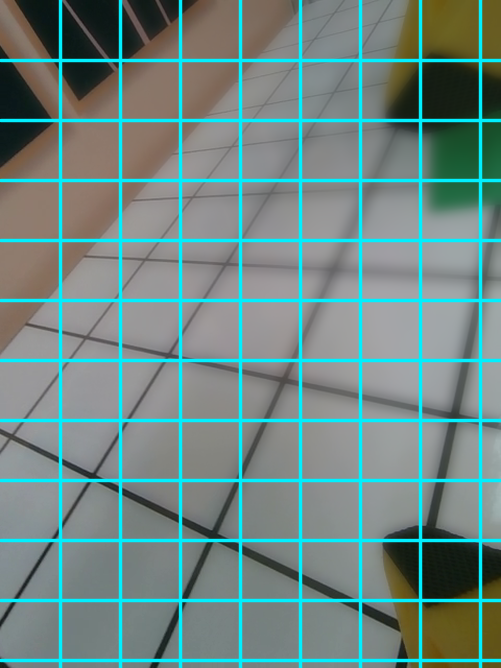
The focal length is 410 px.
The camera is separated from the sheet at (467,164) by 32.2 cm.
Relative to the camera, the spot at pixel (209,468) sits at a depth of 24.5 cm.
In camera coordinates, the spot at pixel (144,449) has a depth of 27.0 cm.
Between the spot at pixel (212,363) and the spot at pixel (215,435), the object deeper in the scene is the spot at pixel (212,363).
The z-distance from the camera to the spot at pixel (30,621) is 22.5 cm.
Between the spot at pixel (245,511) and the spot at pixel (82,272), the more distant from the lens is the spot at pixel (82,272).
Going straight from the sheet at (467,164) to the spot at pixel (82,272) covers 37.8 cm.
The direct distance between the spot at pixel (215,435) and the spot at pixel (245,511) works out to 5.2 cm.
